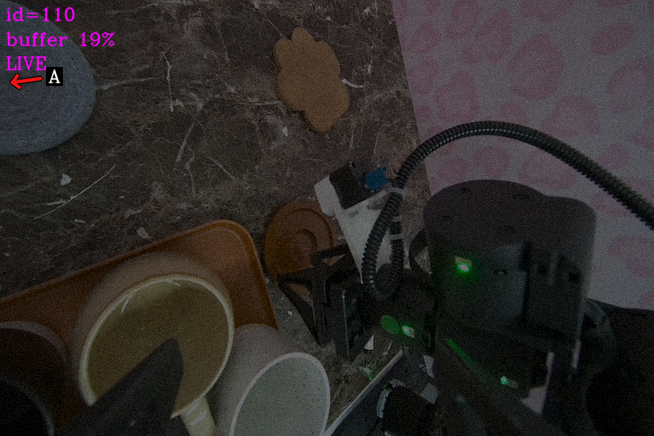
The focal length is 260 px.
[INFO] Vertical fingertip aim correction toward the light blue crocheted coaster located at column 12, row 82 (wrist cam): up
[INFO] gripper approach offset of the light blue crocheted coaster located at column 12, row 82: 15.1 centimeters
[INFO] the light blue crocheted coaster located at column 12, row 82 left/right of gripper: left
